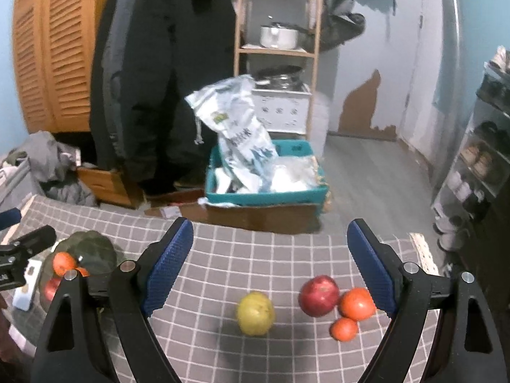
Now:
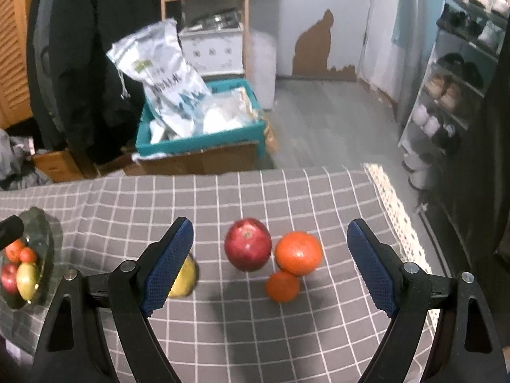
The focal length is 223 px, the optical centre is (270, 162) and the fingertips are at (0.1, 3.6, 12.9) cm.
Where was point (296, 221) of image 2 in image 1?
[355, 278]
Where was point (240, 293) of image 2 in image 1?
[308, 334]
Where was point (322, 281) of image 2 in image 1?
[371, 326]
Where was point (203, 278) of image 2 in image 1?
[277, 320]
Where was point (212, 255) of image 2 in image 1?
[286, 302]
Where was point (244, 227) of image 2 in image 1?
[322, 283]
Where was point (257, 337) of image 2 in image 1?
[319, 368]
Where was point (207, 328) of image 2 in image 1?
[278, 361]
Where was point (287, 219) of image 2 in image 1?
[348, 276]
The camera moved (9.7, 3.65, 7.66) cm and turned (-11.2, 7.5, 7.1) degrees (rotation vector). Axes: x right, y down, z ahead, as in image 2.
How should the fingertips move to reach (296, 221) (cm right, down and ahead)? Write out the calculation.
Same point in image 1: (355, 278)
Lens distortion: too large to triangulate
Depth ≈ 36.4 cm
Right of the camera ≈ 4.4 cm
Down from the camera ≈ 9.9 cm
Offset = (right, down, depth) - fingertips = (4.4, 9.9, 36.4) - (0.1, 3.6, 12.9) = (4.3, 6.3, 23.5) cm
Between the fingers? no
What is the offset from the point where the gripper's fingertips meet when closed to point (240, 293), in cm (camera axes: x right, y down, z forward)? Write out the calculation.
Same point in image 1: (308, 334)
Lens distortion: too large to triangulate
Depth ≈ 27.7 cm
Right of the camera ≈ -4.3 cm
Down from the camera ≈ 18.7 cm
Offset = (right, down, depth) - fingertips = (-4.3, 18.7, 27.7) - (0.1, 3.6, 12.9) = (-4.4, 15.1, 14.8) cm
Between the fingers? no
